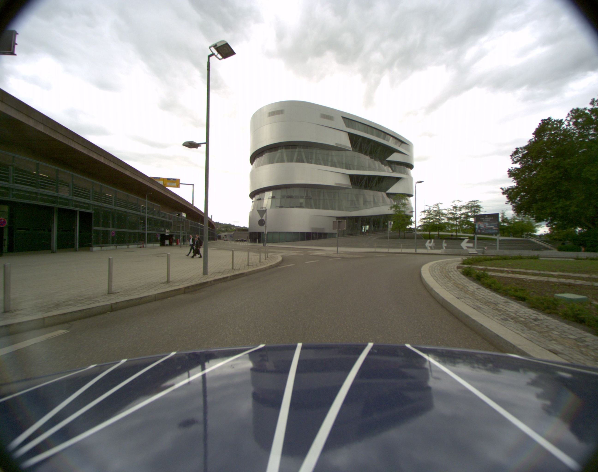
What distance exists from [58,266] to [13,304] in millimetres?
8863

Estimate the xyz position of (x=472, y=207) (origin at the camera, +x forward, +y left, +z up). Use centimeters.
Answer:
(5572, -4561, 821)

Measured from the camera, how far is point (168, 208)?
2151 inches

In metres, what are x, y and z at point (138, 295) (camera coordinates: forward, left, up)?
(5.63, 4.34, -1.53)

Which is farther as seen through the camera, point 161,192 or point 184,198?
point 184,198

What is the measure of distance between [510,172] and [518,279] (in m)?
46.1

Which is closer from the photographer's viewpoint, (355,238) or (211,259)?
(211,259)

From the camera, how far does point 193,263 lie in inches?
523

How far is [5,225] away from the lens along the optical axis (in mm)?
14749

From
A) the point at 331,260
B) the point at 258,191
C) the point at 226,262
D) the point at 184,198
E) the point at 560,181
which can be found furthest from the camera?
the point at 258,191

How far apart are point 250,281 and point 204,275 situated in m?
1.70

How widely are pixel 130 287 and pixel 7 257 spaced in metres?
17.9

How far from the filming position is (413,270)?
997 centimetres

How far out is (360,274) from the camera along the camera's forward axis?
356 inches

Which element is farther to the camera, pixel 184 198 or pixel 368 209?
pixel 368 209

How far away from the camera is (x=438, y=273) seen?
8.35 meters

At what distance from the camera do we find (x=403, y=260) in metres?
14.9

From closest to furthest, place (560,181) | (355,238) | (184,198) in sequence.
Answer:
1. (560,181)
2. (184,198)
3. (355,238)

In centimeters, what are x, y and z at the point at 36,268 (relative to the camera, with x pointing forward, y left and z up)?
(1055, 1324, -151)

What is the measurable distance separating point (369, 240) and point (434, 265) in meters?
46.3

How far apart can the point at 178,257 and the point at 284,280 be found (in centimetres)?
1340

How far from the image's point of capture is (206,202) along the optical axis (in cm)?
780

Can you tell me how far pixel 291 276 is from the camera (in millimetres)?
9268
